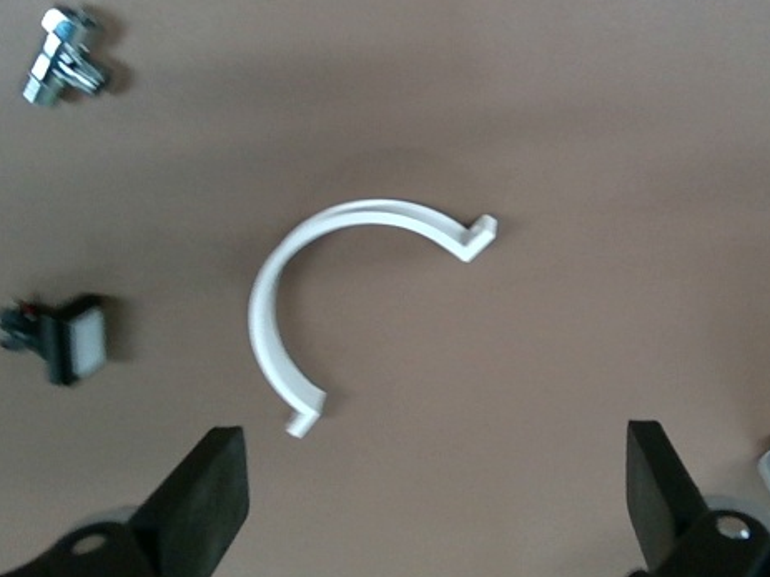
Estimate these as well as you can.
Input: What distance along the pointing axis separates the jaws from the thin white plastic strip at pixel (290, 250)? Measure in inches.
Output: Around 8.9 inches.
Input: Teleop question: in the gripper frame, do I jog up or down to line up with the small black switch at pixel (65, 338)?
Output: Down.
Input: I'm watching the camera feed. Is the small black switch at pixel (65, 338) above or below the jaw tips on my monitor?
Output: Above.
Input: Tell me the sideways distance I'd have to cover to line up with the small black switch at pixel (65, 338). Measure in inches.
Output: 9.7 inches to the left.
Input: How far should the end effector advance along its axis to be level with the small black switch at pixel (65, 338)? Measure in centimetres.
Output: Around 22.6 centimetres.
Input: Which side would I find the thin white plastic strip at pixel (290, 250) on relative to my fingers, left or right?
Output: Left.
